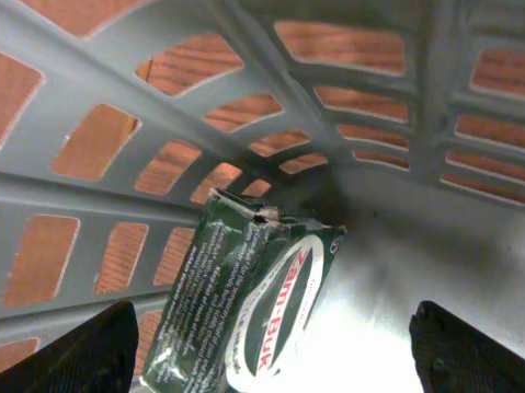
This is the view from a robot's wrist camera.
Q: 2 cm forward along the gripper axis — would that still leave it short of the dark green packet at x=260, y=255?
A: No
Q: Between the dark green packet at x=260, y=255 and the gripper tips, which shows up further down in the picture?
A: The gripper tips
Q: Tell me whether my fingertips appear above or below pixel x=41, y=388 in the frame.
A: Above
